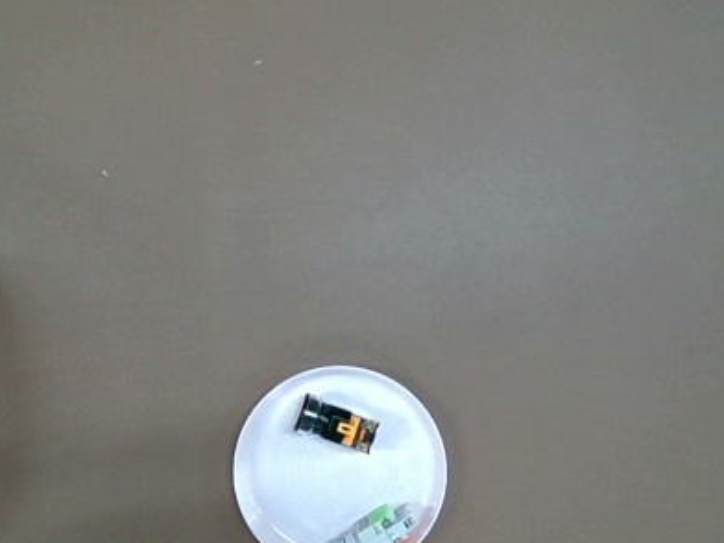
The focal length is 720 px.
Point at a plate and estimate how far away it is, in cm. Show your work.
Location: (301, 486)
Opposite edges: (235, 471), (446, 471)
Size in pixels = 446 − 235 = 211 px
Physical size ≈ 18.5 cm
Distance from the camera = focal length × physical size ÷ size in pixels = 720 × 18.5 ÷ 211 = 63.1 cm
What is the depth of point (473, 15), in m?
0.63
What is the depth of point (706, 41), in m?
0.63
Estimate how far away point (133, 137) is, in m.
0.64
